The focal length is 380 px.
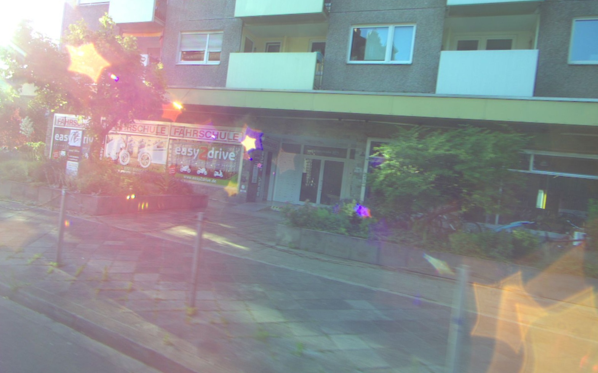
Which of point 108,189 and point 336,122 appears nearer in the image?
point 108,189

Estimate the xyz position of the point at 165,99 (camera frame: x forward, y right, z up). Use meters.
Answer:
(14.29, -5.16, 3.24)

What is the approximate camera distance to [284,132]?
14129mm

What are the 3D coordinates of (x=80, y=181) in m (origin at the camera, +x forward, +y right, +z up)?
(8.74, -5.18, 0.12)

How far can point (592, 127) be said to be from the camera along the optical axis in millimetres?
9825

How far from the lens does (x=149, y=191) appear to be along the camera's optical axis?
1050cm

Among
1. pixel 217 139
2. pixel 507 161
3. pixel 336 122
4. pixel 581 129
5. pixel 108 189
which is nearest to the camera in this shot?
pixel 507 161

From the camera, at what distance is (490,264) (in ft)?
20.3

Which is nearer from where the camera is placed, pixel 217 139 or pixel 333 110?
pixel 333 110

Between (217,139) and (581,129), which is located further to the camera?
(217,139)

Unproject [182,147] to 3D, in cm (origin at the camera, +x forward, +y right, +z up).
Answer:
(1597, -501, 162)

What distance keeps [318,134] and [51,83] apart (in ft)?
28.1

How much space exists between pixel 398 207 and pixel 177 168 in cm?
1193

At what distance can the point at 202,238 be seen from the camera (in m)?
7.33

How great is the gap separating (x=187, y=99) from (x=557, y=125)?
11761 millimetres

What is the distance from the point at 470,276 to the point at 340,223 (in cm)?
248

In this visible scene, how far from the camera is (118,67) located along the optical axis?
1069cm

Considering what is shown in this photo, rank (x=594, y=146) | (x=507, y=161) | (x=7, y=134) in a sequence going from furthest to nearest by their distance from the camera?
(x=7, y=134) → (x=594, y=146) → (x=507, y=161)

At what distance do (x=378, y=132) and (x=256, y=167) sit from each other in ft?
16.3

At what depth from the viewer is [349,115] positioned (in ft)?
40.4

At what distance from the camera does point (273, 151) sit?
17.2 m

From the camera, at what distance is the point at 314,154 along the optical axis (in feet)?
54.7

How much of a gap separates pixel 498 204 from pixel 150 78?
9600 millimetres
